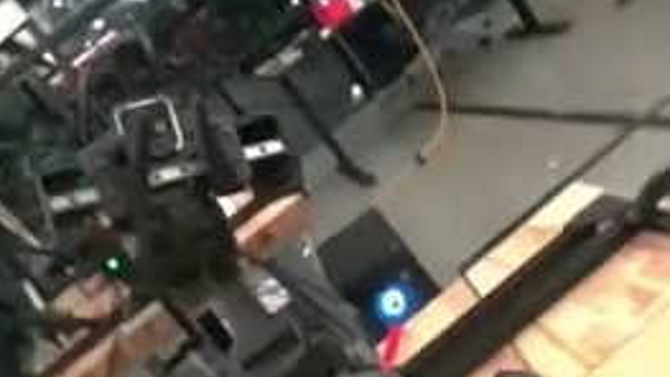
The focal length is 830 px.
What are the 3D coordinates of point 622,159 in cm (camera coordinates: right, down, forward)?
(97.4, -9.4, 288.1)

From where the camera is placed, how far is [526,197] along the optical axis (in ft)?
10.178

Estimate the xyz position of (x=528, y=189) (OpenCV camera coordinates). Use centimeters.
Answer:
(72.4, 1.0, 316.8)

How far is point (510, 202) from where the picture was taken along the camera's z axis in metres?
3.174

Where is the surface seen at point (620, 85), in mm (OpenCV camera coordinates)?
(1143, -408, 3435)

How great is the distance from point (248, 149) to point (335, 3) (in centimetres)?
387.3

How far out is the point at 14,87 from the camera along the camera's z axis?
474.4 centimetres

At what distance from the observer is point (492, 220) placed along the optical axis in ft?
10.216

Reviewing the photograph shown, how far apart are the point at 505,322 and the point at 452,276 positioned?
2.127m

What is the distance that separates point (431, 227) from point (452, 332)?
2552 millimetres

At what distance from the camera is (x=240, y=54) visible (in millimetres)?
4876

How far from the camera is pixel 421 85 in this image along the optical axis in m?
5.009

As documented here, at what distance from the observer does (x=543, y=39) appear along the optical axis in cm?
454.4

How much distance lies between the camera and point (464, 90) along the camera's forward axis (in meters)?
4.713

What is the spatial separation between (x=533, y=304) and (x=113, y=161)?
45.3 cm

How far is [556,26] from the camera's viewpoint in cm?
462.5
